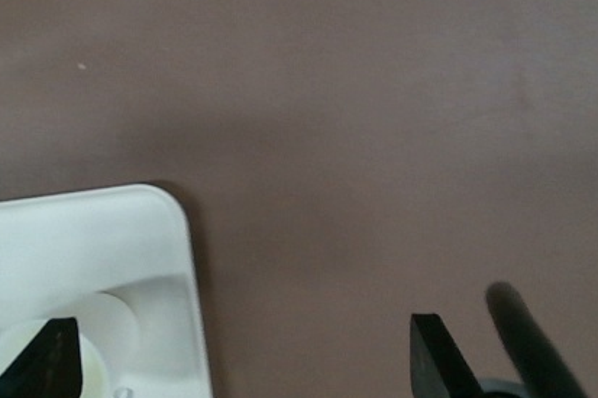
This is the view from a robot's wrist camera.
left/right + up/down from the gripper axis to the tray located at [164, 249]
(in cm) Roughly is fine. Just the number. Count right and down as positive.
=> -7, 6
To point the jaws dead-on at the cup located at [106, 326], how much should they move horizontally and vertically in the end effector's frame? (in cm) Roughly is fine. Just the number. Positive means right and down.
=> -11, 11
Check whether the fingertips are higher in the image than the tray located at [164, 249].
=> no
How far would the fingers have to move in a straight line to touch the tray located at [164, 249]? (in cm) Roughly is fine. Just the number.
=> 25
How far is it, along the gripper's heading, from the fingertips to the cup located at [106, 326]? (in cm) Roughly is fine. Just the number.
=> 22
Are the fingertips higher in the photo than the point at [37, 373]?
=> yes
